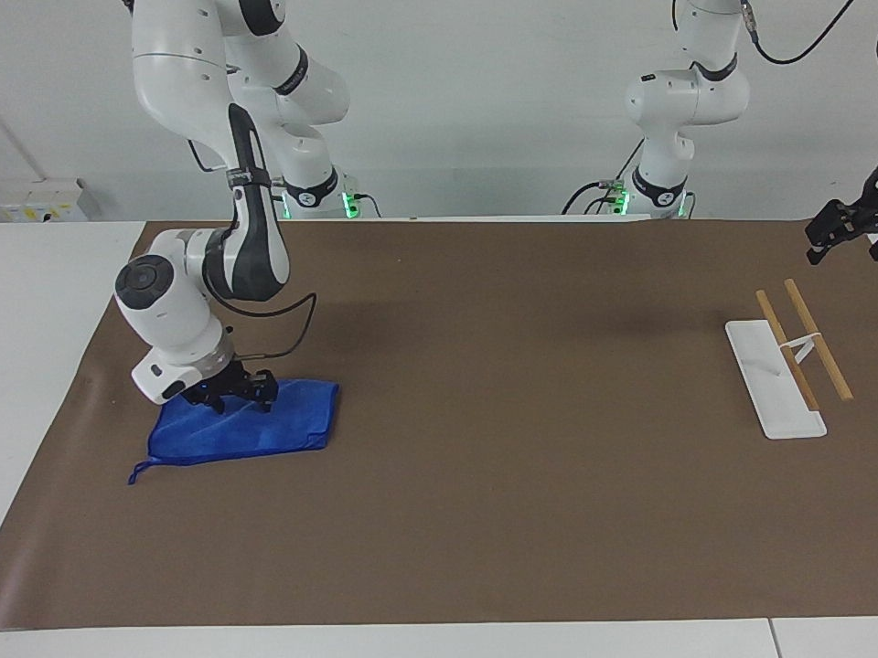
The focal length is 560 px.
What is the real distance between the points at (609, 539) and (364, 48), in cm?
139.9
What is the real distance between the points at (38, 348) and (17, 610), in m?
0.467
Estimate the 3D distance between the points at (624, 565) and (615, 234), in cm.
69.6
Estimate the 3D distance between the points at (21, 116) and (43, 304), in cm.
97.2
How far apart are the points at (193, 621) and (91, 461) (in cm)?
32.7
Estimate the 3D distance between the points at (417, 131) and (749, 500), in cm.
140.6
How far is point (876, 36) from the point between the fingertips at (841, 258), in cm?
28.1
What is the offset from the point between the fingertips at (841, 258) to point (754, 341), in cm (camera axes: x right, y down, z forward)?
1.7, 12.1, 29.1
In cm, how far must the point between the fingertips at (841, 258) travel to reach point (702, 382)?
32.5
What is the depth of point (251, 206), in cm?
73.7
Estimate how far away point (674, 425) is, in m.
0.966
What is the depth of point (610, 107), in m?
1.727
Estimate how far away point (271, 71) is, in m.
0.997
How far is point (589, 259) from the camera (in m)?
1.191
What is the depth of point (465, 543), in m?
0.843
